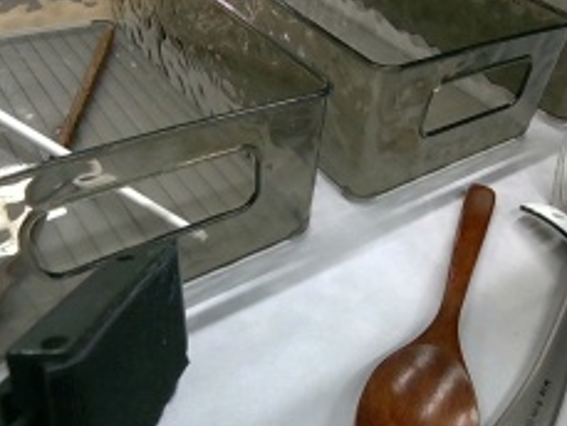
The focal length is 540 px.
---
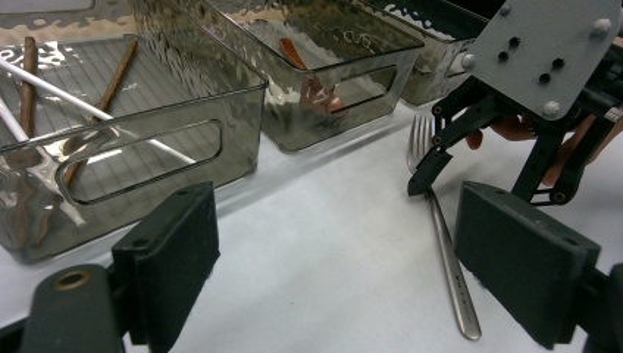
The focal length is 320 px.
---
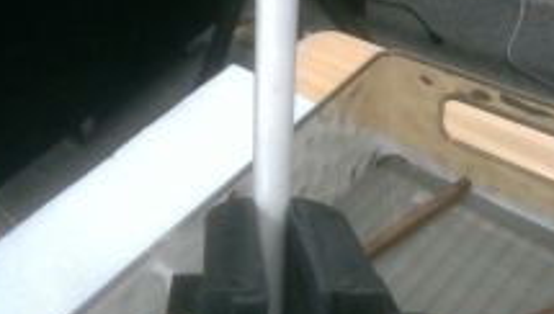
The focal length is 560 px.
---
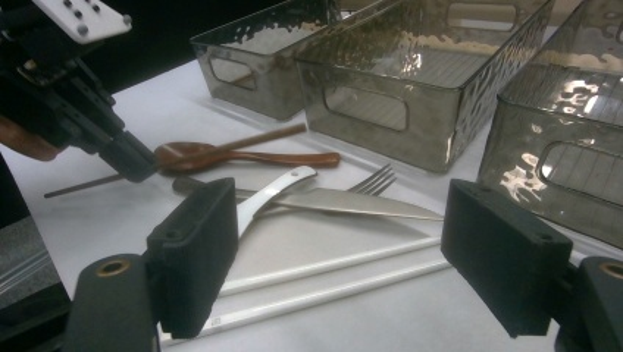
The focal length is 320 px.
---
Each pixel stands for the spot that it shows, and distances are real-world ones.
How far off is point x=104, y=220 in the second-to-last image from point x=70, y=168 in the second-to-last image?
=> Approximately 111.4 cm.
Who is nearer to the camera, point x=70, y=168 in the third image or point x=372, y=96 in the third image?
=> Point x=372, y=96 in the third image.
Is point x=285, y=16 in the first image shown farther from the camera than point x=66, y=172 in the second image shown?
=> Yep.
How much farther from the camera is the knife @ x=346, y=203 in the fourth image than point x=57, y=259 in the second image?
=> 5.9 cm.
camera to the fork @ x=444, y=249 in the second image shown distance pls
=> Approximately 22.5 cm.
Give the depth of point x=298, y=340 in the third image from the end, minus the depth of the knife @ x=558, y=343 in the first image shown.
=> -4.5 cm.
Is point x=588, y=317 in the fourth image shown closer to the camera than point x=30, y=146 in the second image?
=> Yep.
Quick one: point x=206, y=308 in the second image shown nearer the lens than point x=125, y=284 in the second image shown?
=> Nope.
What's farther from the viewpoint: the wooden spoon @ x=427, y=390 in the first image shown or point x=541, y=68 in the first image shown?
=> Point x=541, y=68 in the first image shown.
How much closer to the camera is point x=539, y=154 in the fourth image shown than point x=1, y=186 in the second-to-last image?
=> 108.0 cm.
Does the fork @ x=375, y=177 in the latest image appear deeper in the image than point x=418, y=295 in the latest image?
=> Yep.
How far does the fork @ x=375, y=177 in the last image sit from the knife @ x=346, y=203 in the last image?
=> Approximately 4.1 cm.
